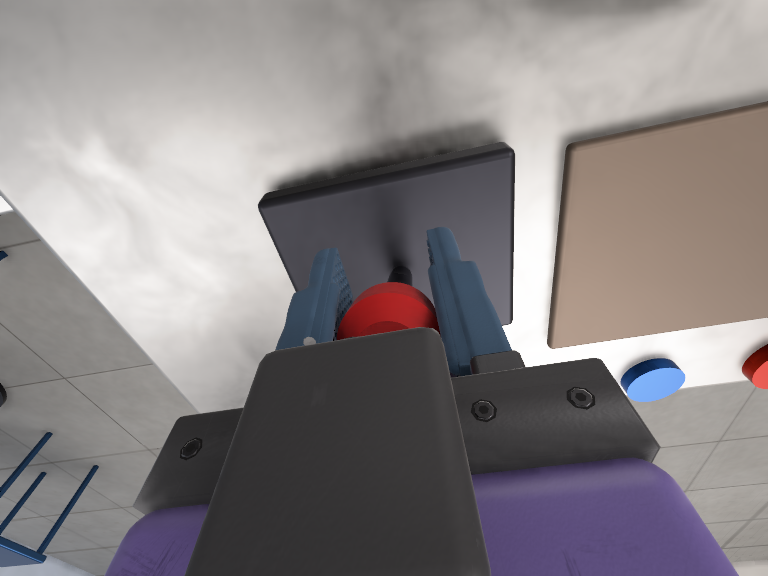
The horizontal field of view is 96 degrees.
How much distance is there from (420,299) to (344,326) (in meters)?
0.027

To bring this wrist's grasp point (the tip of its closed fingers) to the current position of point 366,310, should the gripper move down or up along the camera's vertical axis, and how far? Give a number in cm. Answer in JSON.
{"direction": "down", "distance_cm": 1.8}

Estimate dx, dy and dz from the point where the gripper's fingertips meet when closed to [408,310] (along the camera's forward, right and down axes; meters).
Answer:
(-0.050, 0.006, 0.018)

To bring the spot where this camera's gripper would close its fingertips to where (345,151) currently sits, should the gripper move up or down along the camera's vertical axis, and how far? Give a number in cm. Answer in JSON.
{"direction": "up", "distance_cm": 7.5}

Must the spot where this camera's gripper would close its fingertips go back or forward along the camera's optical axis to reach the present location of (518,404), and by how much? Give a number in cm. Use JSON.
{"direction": "back", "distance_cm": 9.3}

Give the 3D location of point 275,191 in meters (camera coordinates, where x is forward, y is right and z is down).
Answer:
(0.224, -0.071, -0.063)

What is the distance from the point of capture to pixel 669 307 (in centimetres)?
28.0

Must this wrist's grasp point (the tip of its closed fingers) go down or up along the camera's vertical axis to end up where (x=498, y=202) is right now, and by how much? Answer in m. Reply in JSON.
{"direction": "up", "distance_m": 0.042}

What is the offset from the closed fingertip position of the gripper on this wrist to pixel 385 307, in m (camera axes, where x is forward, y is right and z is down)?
(-0.050, -0.001, 0.017)

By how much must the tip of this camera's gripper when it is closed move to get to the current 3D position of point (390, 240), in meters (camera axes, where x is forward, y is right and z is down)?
(0.070, 0.003, -0.021)

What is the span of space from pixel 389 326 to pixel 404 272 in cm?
11.2

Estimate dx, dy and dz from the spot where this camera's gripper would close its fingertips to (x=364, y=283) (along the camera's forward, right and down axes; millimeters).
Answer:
(91, -16, 8)

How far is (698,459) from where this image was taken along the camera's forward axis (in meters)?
1.957

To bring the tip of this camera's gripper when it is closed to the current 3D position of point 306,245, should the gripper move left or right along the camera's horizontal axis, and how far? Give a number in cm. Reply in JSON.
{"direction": "left", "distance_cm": 5.3}

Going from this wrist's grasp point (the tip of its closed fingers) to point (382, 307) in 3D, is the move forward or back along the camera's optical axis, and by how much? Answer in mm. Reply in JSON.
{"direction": "back", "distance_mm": 50}

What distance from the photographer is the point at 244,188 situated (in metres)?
0.229

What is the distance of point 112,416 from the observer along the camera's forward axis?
5.443 feet

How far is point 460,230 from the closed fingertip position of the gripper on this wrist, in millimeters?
86

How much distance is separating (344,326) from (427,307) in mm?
28

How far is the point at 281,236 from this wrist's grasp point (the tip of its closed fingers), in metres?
0.099
